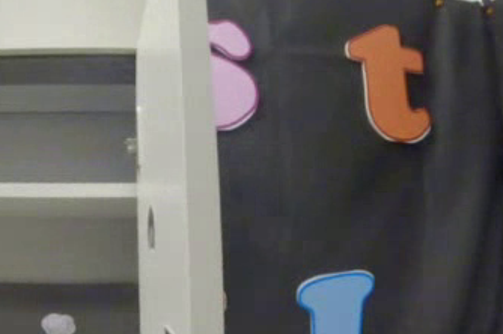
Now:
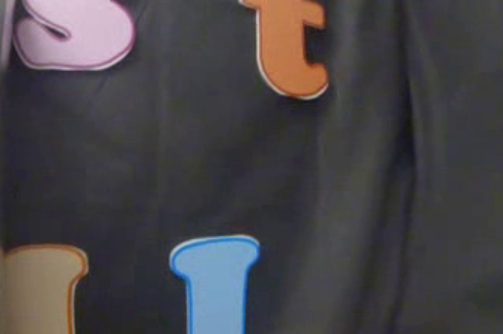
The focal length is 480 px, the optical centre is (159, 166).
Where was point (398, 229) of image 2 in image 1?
[496, 256]
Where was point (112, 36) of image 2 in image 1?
[239, 98]
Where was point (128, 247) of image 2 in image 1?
[262, 285]
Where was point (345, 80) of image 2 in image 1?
[445, 121]
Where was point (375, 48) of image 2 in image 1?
[470, 88]
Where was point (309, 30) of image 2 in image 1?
[410, 77]
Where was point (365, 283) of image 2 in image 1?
[467, 308]
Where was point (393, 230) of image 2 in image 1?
[492, 258]
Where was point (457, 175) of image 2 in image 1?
out of view
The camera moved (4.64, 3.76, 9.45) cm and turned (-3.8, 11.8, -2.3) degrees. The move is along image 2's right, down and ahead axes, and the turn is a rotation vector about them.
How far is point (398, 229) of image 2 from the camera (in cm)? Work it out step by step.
In image 1: (496, 256)
Lens distortion: too large to triangulate
Depth ≈ 74.7 cm
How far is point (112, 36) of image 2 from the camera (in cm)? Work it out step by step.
In image 1: (239, 98)
Lens distortion: too large to triangulate
Depth ≈ 68.6 cm
